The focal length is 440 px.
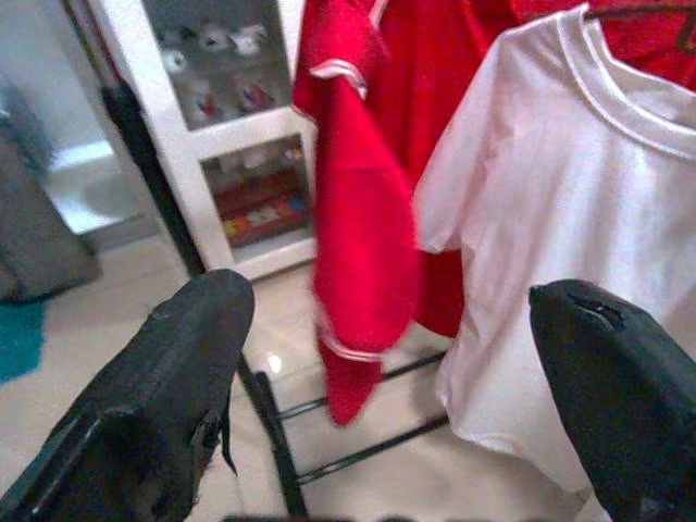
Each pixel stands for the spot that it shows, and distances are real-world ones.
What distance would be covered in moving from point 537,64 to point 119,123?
375mm

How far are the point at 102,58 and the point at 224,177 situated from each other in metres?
0.640

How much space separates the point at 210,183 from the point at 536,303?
976mm

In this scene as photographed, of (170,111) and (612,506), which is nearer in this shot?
(612,506)

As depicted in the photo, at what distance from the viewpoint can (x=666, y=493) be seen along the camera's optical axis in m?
0.064

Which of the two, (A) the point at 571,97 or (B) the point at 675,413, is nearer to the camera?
(B) the point at 675,413

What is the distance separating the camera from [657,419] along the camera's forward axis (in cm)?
6.2

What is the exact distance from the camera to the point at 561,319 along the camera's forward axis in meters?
0.085

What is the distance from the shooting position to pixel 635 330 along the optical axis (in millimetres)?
71

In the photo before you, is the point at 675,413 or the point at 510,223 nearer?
the point at 675,413

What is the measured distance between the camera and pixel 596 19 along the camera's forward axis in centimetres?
34.2

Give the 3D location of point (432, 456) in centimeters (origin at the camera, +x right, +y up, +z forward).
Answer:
(15.1, -36.6, 83.1)

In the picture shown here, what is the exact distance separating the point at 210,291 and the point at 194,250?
0.455 meters

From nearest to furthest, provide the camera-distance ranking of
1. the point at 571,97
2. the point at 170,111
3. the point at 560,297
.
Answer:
the point at 560,297 → the point at 571,97 → the point at 170,111

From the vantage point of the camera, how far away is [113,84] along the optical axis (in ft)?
1.257

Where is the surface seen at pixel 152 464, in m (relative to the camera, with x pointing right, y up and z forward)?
(-0.029, -0.029, 0.063)

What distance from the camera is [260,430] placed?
2.969ft

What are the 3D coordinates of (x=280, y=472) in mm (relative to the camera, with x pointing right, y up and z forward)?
(-135, -394, 825)

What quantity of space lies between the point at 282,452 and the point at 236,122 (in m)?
0.676

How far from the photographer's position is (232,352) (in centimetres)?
8.9

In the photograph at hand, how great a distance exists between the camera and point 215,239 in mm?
1069

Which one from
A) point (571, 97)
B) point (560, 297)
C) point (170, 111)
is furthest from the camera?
point (170, 111)
